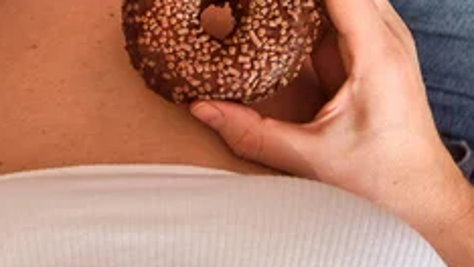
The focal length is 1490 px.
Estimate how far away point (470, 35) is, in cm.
71.4
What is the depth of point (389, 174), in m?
0.627
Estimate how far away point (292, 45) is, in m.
0.609
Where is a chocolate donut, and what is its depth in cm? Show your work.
Position in the image: (254, 11)
Endpoints: (122, 19), (325, 13)
Apparent span = √((325 - 122)² + (19 - 13)²) = 203 px
Physical span ≈ 8.3 cm
Depth = focal length × physical span / apparent span = 1490 × 8.3 / 203 = 60.9 cm
